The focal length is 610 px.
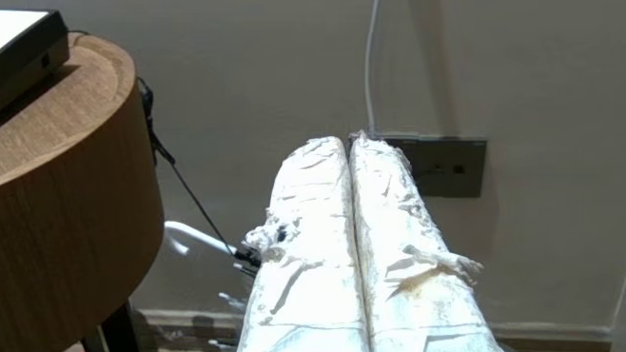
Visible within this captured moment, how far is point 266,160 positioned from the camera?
0.85 m

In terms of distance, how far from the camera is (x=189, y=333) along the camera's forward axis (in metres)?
1.08

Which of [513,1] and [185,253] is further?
[185,253]

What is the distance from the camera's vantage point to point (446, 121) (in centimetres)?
79.1

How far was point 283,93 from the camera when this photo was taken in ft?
2.59

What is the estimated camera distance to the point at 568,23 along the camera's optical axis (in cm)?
70.6

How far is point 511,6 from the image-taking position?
0.70 metres

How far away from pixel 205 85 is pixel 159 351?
53.2 cm

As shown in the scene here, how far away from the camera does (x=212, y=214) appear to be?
36.13 inches

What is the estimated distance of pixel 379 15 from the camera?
2.368 ft

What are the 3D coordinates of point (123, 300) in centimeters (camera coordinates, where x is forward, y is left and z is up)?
(51.5, 16.3, -10.7)

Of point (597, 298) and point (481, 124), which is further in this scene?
point (597, 298)

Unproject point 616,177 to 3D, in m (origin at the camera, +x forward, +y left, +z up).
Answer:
(0.815, -0.397, -0.003)

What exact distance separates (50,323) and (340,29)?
1.520 feet

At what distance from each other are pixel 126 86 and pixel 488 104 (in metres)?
0.45

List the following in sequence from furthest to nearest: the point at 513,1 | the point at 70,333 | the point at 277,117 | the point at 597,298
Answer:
the point at 597,298 > the point at 277,117 > the point at 513,1 > the point at 70,333

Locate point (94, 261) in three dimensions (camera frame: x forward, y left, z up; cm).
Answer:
(47.6, 17.3, -6.8)

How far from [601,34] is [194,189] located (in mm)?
563

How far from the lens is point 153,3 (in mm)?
737

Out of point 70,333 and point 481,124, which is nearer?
point 70,333

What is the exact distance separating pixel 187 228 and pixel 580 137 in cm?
56.2

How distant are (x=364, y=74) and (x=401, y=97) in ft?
0.18

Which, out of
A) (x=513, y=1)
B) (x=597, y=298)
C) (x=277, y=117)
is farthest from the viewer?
(x=597, y=298)
